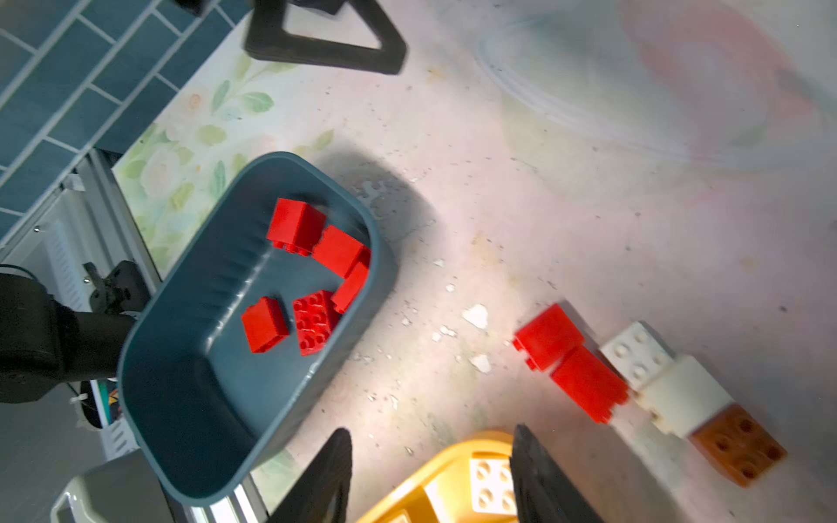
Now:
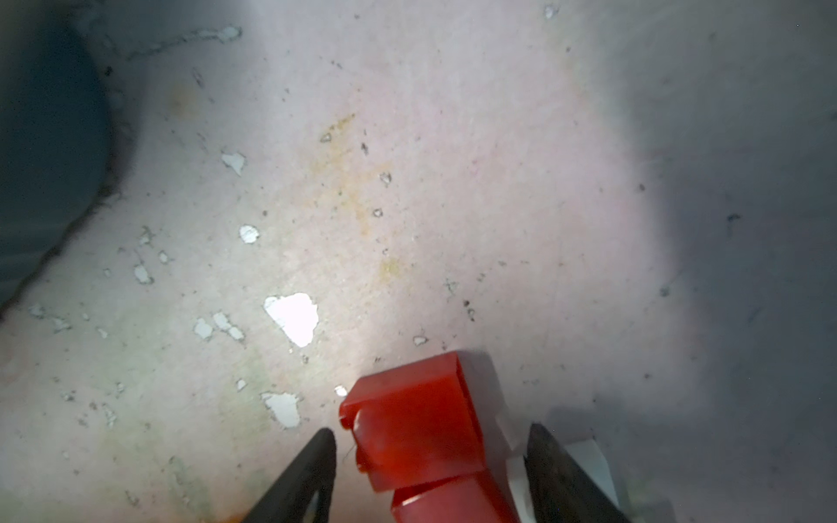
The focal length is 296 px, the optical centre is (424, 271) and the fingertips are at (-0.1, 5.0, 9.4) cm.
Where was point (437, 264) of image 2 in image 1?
[531, 271]
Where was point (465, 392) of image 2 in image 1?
[563, 312]
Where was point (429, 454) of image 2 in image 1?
[560, 343]
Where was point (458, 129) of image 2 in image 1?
[522, 222]
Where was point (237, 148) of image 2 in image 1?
[439, 257]
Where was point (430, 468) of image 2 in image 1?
[563, 349]
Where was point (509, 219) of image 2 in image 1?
[553, 245]
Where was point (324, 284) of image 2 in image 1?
[487, 297]
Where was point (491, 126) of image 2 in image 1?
[532, 217]
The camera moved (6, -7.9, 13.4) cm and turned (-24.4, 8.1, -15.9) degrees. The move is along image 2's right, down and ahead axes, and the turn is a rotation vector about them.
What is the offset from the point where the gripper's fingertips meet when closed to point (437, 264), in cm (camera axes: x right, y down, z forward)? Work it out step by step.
Match in image 1: (531, 271)
Lens distortion: small
With the camera's turn undone = (531, 271) rotated by (24.4, -8.1, 15.9) degrees = (505, 167)
Disparity in y = 167 - 264 = -97 px
Pixels from centre = 167 - 271 = -104 px
Depth = (focal length * move down - pixels from centre * move ahead) / disparity = (296 * (-7.9) - (-104) * 13.4) / (-97) = (-2338.4 - (-1393.6)) / (-97) = -944.8 / (-97) = 9.7 cm
Right of the camera = (x - centre x) * depth / focal length = (437 - 424) * 9.7 / 296 = 0.4 cm
Down from the camera = (y - centre y) * depth / focal length = (264 - 271) * 9.7 / 296 = -0.2 cm
From the fingertips = (right, down, depth) - fingertips = (0.4, -0.2, 9.7) - (-0.1, 5.0, 9.4) = (0.5, -5.2, 0.3) cm
If I closed now, would that point be between the fingertips? no
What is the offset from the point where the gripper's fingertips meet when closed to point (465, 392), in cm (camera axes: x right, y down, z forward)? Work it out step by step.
Match in image 1: (563, 312)
Lens distortion: small
With the camera's turn undone = (563, 312) rotated by (24.4, -8.1, 15.9) degrees = (517, 216)
Disparity in y = 216 - 392 = -176 px
Pixels from centre = 216 - 271 = -55 px
Depth = (focal length * move down - pixels from centre * move ahead) / disparity = (296 * (-7.9) - (-55) * 13.4) / (-176) = (-2338.4 - (-737)) / (-176) = -1601.4 / (-176) = 9.1 cm
Right of the camera: about 1.2 cm
Down from the camera: about 3.5 cm
From the fingertips = (right, down, depth) - fingertips = (1.2, 3.5, 9.1) - (-0.1, 5.0, 9.4) = (1.3, -1.5, -0.3) cm
If I closed now, would that point be between the fingertips? maybe
